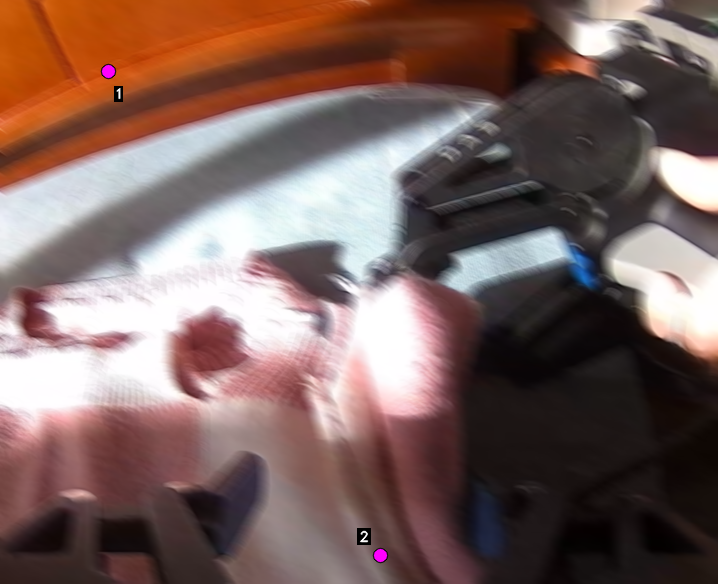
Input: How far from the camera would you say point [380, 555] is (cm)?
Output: 16.7 cm
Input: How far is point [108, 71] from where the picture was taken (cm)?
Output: 33.7 cm
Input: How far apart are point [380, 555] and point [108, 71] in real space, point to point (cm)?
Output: 40.1 cm
